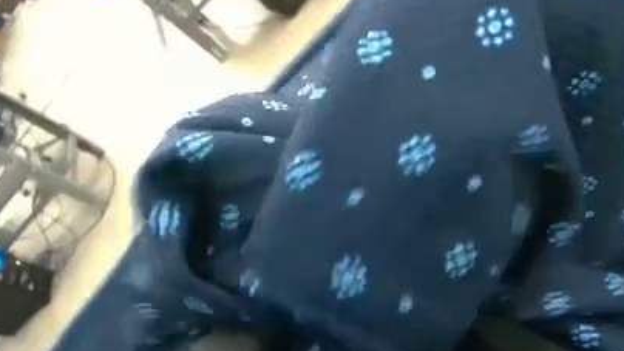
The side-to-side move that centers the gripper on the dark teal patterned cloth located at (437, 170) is 1.0 cm to the right.
